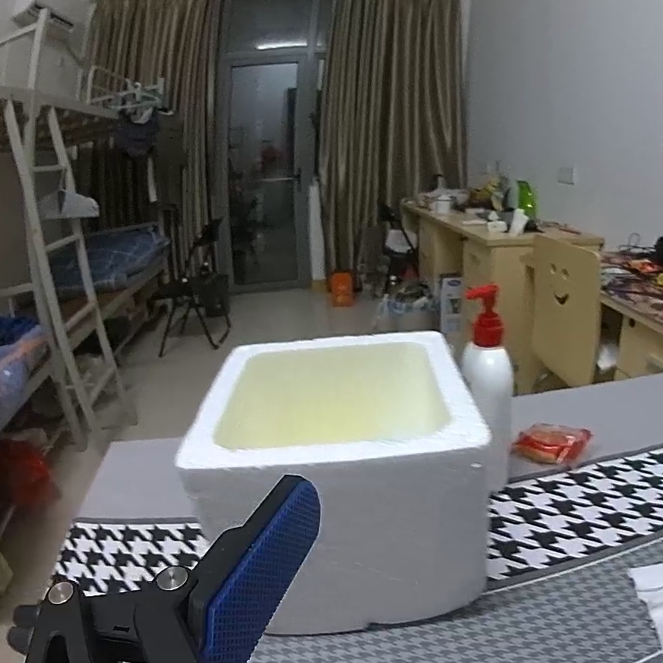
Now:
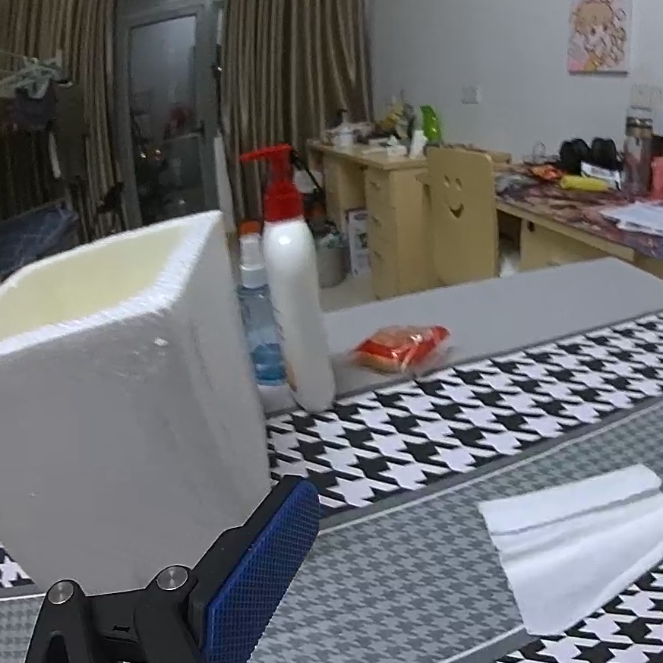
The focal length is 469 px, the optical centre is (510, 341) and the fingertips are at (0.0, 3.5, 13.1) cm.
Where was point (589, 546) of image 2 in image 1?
out of view
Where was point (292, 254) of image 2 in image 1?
[498, 373]
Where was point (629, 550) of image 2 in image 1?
out of view
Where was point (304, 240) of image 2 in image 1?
[507, 363]
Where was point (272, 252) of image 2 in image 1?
[479, 370]
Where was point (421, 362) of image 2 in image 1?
[574, 458]
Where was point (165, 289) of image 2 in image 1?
[475, 427]
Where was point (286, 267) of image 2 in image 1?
[492, 384]
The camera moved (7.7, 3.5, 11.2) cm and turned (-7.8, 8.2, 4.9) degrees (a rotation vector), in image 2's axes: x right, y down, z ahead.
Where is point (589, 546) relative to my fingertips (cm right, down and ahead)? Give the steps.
In image 1: out of view, so can't triangulate
Depth ≈ 23.0 cm
Right of the camera ≈ 4.2 cm
Down from the camera ≈ 10.9 cm
From the fingertips = (right, down, depth) - fingertips = (4.2, 10.9, 23.0) - (0.0, 3.5, 13.1) = (4.2, 7.4, 9.9) cm
Between the fingers? no
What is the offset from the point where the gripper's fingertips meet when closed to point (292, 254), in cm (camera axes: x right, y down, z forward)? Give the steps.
In image 1: (498, 373)
Lens distortion: too large to triangulate
Depth ≈ 28.3 cm
Right of the camera ≈ -14.4 cm
Down from the camera ≈ -5.8 cm
From the fingertips = (right, down, depth) - fingertips = (-14.4, -5.8, 28.3) - (0.0, 3.5, 13.1) = (-14.4, -9.3, 15.2) cm
Between the fingers? no
